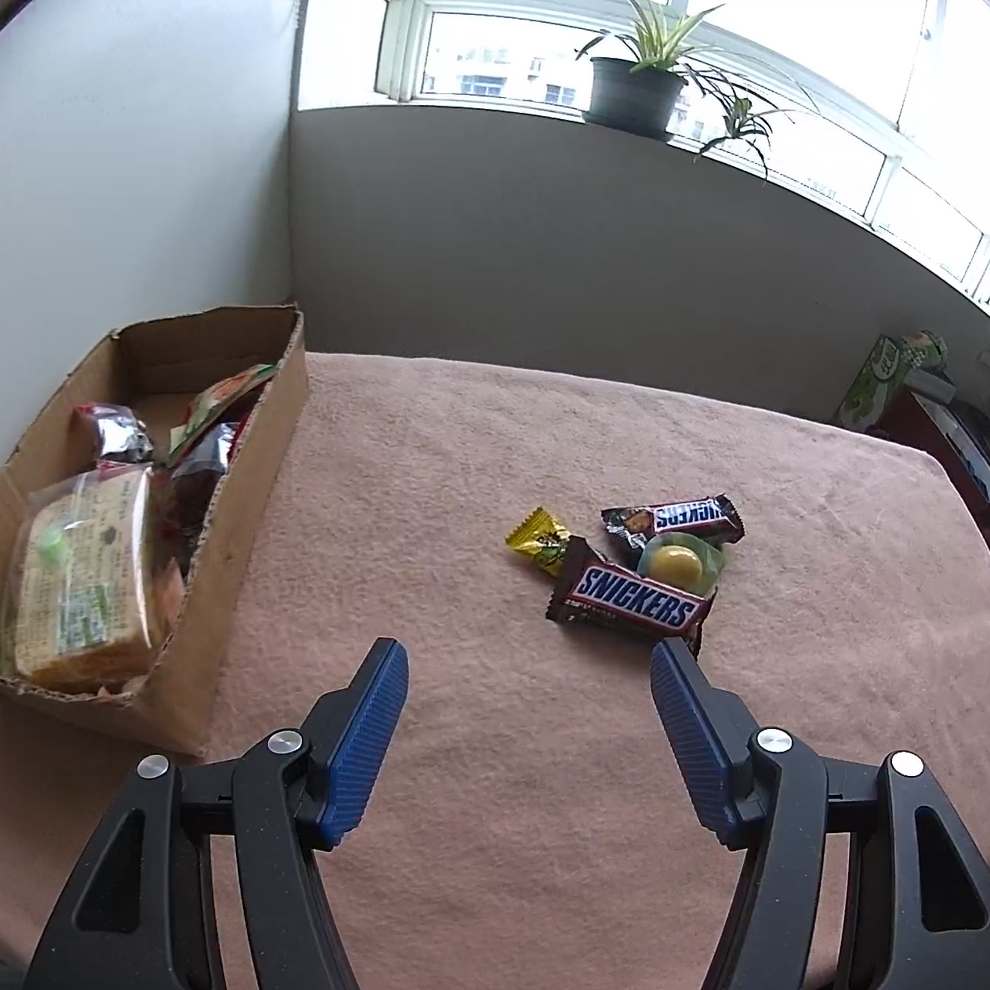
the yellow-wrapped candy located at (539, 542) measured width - 3cm.
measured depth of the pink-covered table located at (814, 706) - 21cm.
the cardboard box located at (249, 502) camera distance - 20cm.
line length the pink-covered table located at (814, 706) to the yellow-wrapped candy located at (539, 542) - 17cm.
